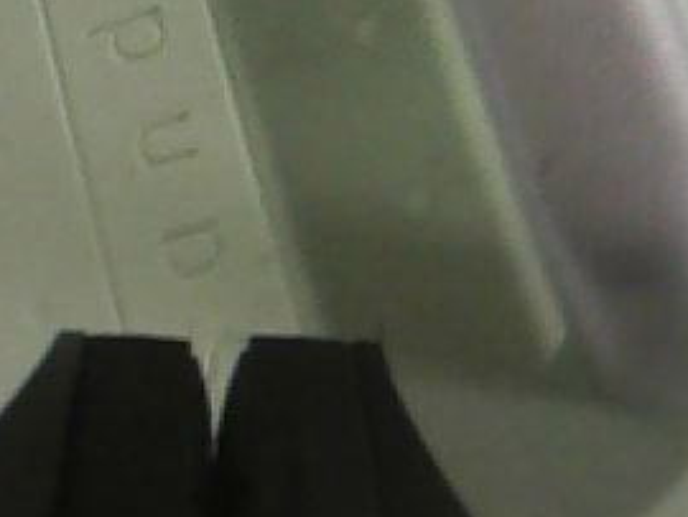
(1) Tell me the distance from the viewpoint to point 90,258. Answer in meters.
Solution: around 0.163 m
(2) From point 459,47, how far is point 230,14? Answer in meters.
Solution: around 0.030 m
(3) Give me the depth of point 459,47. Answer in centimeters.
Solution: around 14.3 cm
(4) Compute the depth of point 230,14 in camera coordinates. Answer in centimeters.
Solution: around 15.4 cm
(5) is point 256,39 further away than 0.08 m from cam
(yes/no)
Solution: yes
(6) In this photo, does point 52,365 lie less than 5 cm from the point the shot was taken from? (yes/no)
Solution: no
